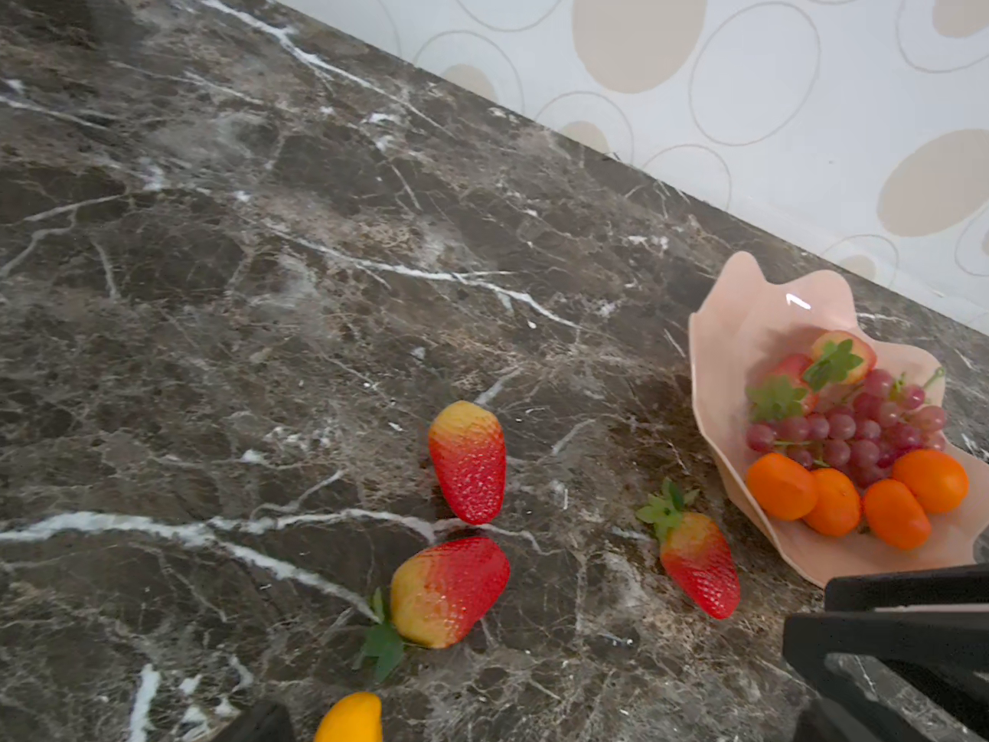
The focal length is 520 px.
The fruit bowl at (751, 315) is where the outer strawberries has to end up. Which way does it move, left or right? Right.
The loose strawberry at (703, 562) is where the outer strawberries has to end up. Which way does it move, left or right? Right.
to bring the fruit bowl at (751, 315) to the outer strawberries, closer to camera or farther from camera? Closer.
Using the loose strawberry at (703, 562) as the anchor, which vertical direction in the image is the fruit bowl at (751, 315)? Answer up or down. Up.
